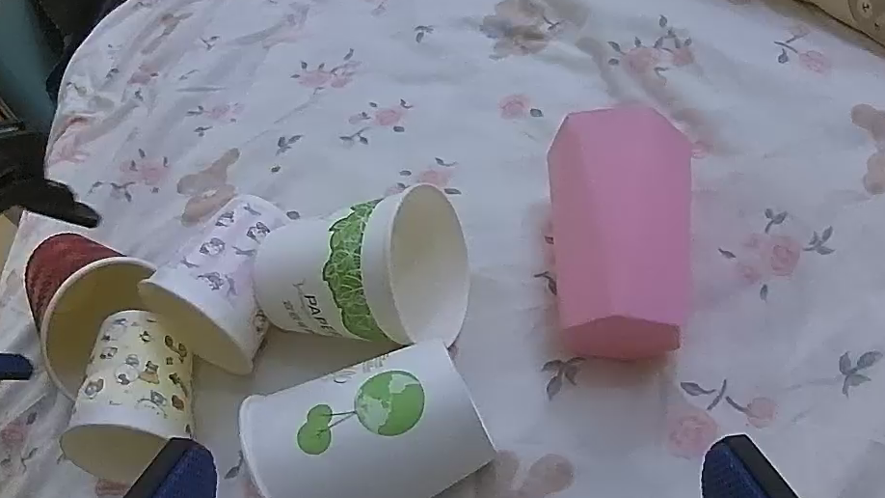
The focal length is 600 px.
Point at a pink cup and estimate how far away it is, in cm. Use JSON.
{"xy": [618, 250], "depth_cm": 21.5}
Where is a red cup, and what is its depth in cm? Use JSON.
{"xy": [73, 279], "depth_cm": 24.6}
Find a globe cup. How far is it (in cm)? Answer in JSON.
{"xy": [367, 443], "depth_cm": 19.0}
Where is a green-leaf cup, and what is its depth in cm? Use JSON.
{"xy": [367, 264], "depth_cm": 22.3}
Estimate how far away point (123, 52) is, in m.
0.530
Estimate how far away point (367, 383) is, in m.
0.202
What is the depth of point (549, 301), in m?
0.263
